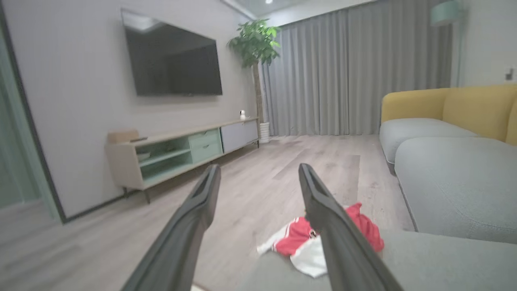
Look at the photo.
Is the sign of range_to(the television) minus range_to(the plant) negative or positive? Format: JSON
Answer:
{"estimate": "negative"}
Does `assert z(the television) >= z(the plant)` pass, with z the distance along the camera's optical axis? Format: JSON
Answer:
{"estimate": "no"}
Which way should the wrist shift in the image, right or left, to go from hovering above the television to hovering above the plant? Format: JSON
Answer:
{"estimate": "right"}
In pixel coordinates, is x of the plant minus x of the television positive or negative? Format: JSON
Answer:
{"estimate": "positive"}
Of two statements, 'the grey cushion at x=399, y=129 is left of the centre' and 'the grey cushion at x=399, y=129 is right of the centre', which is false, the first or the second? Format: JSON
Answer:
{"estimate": "the first"}
